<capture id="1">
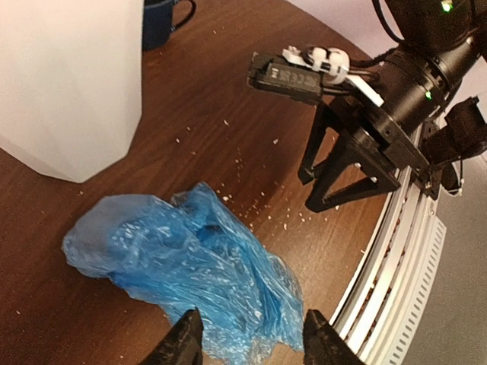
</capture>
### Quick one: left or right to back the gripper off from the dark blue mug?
right

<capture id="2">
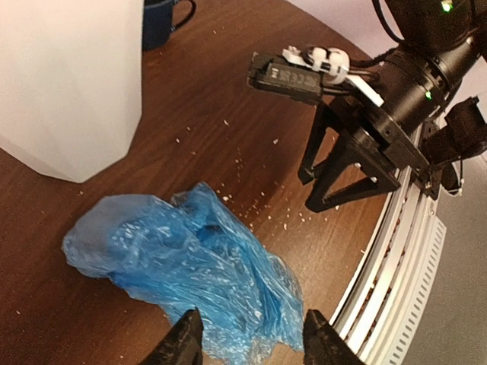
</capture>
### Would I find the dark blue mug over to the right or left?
left

